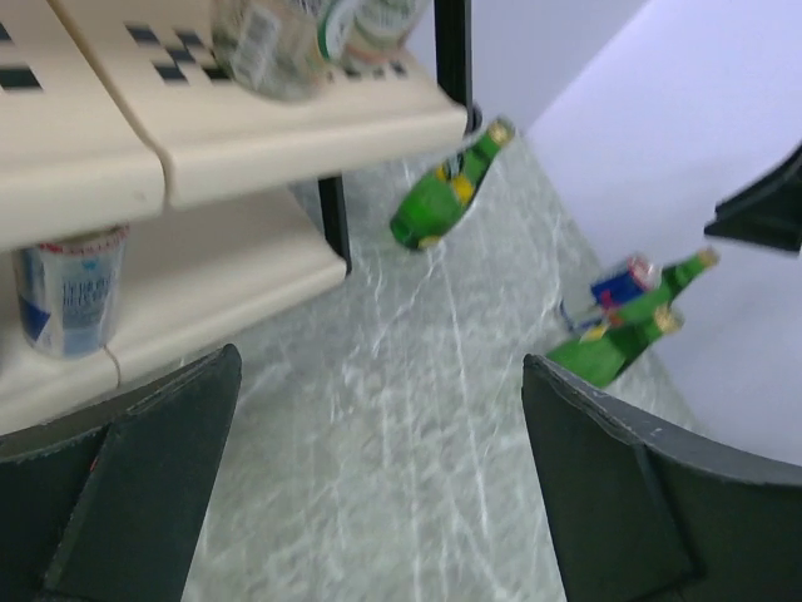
- Turn this photo 90° to the right: does the can near (68,279) end up below or above the bottle near (439,201)?
- above
- Is a right pan the correct fix for the can near (68,279) being off-centre?
- no
- Suppose someone insists the can near (68,279) is not farther from the camera than the bottle near (439,201). Are they wrong or right?
- right
